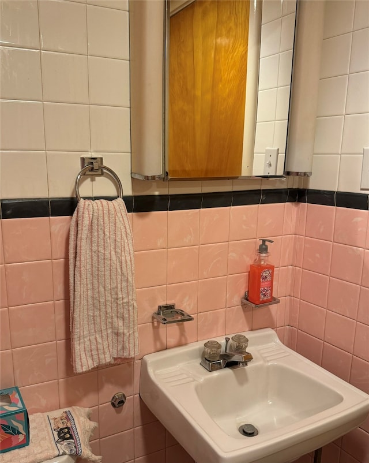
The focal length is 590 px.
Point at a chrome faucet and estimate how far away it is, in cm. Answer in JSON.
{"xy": [228, 355], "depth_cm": 163.0}
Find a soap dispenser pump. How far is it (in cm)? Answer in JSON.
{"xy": [261, 276], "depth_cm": 170.9}
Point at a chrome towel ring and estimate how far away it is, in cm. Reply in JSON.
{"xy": [95, 169], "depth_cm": 146.0}
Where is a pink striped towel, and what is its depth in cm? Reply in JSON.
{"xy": [102, 284], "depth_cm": 145.4}
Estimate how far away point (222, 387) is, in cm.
160.7
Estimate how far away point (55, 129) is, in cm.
141.0
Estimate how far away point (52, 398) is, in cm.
150.7
